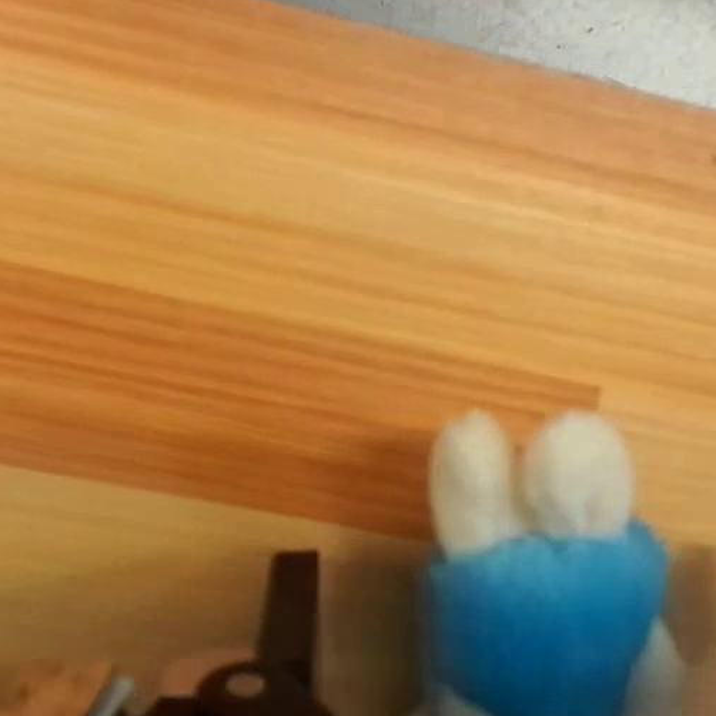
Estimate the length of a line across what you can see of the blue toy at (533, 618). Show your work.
Actual size ≈ 4.4 cm
Endpoints: (425, 605), (670, 635)
Size in pixels = √((670 - 425)² + (635 - 605)²) = 247 px
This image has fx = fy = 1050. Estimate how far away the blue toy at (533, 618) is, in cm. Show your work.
Depth = focal length × actual size / size in pixels = 1050 × 4.4 / 247 = 18.7 cm
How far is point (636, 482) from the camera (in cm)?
19.6
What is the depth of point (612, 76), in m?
0.760
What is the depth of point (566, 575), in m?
0.172
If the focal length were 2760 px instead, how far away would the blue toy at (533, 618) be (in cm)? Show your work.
Depth = focal length × actual size / size in pixels = 2760 × 4.4 / 247 = 49.2 cm
